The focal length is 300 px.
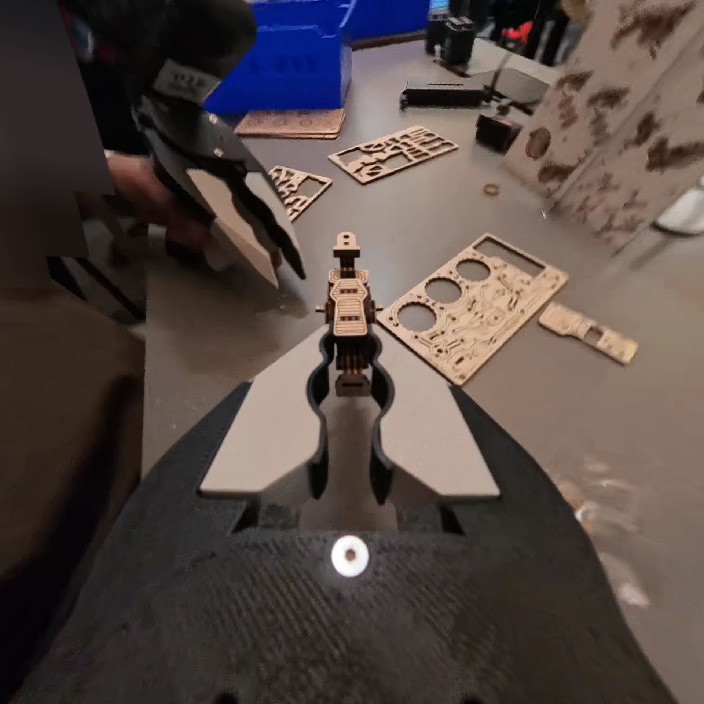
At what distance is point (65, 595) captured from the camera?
0.168 metres

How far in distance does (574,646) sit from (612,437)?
0.213 m

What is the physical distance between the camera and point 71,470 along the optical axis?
0.181 m

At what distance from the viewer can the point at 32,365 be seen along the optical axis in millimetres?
202

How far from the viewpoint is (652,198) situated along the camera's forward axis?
0.261 m

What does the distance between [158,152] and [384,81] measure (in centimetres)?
58.5

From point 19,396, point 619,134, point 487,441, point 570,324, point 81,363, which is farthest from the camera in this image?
point 619,134

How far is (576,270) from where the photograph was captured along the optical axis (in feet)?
0.925

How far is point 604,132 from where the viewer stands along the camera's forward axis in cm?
28.2

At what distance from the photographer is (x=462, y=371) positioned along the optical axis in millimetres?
226

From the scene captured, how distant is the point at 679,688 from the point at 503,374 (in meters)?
0.168

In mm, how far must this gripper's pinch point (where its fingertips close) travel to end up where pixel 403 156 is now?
377

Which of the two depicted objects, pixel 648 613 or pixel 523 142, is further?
pixel 523 142

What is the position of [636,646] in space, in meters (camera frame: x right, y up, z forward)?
(0.043, -0.044, 0.044)

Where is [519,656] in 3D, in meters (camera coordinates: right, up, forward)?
(0.023, -0.041, 0.040)

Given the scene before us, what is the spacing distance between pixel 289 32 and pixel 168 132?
37.1cm

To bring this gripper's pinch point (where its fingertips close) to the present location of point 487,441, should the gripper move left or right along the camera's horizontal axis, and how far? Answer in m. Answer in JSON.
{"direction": "right", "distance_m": 0.035}

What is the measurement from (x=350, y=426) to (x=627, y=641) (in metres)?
0.169

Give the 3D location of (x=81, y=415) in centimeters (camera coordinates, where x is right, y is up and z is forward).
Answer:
(-18.4, -4.3, 20.1)

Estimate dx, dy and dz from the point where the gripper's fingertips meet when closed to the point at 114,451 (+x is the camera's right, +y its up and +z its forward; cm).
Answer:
(-16.4, -8.3, 5.1)

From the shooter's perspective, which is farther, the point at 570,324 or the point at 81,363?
the point at 570,324

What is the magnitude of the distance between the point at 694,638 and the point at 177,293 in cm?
41.4

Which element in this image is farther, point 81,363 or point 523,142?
point 523,142

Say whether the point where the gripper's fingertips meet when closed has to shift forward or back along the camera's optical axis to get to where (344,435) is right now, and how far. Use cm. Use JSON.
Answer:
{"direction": "forward", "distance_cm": 5.2}

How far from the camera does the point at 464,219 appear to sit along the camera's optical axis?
332 mm

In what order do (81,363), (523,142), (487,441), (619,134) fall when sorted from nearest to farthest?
(487,441) → (81,363) → (619,134) → (523,142)

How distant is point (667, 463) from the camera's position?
188mm
